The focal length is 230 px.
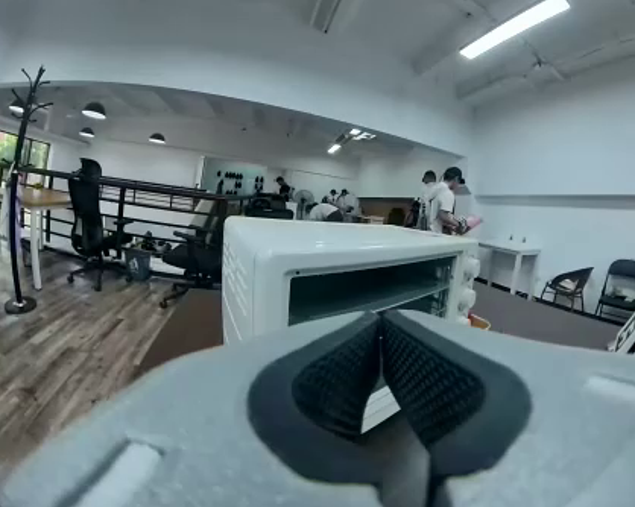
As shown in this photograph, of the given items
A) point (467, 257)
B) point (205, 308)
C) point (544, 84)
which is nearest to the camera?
point (467, 257)

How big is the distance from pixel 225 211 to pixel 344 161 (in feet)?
10.558

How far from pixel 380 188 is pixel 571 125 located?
13.894 feet

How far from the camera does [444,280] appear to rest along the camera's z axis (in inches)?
15.83

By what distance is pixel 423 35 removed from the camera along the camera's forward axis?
6.168ft

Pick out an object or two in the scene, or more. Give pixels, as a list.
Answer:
- oven (339, 272)

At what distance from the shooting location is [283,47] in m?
2.252

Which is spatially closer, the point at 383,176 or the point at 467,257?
the point at 467,257

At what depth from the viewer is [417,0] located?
1.375 meters

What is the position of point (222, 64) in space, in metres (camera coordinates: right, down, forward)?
(-1.312, -2.173, 2.218)

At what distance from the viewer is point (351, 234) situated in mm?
361

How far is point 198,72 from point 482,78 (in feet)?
13.150

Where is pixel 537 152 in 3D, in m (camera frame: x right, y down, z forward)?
(2.878, -1.242, 1.926)

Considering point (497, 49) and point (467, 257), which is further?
point (497, 49)

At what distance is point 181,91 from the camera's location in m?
2.302

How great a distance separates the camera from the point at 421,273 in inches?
17.65

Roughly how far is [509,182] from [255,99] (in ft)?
12.122

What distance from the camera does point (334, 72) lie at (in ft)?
7.996
